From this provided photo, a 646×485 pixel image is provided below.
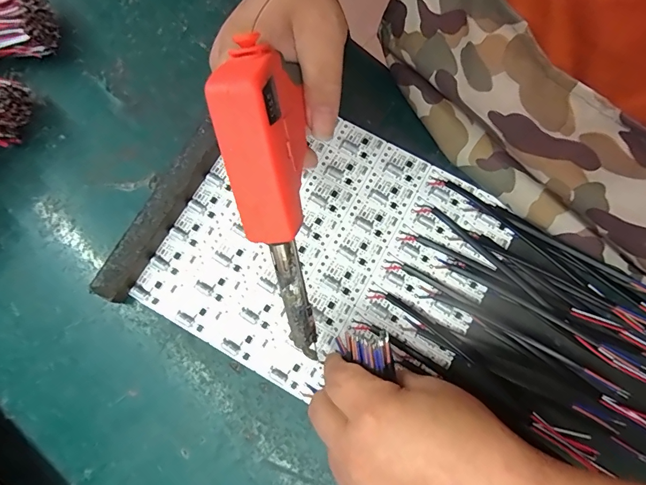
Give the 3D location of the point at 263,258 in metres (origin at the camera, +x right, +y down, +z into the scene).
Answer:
(-0.045, 0.012, 0.300)

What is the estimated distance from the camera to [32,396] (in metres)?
0.288

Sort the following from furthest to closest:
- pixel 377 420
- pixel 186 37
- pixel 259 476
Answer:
pixel 186 37 → pixel 259 476 → pixel 377 420

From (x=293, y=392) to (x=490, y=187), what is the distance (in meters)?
0.210

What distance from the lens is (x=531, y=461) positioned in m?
0.182

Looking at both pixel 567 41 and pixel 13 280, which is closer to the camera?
pixel 567 41

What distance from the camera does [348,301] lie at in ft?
0.962

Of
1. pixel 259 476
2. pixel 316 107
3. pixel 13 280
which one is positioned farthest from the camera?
pixel 13 280

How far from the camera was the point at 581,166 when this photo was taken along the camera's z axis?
209mm

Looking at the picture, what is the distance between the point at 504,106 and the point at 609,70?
1.89 inches

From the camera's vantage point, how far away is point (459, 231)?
0.302m

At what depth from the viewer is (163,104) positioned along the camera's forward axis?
330 millimetres

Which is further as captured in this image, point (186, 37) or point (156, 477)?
point (186, 37)

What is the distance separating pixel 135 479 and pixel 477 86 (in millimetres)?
340

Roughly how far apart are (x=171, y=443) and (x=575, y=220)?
319 mm

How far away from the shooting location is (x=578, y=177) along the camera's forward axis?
0.216 meters

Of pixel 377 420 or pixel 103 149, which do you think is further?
pixel 103 149

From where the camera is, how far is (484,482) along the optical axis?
17.8 centimetres

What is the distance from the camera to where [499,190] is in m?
0.292

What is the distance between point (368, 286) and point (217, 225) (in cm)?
12.5

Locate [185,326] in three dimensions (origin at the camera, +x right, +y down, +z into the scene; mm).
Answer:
(-100, 61, 287)

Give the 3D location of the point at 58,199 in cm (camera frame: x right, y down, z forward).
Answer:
(-21.3, -3.5, 31.7)

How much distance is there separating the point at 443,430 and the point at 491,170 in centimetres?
19.0
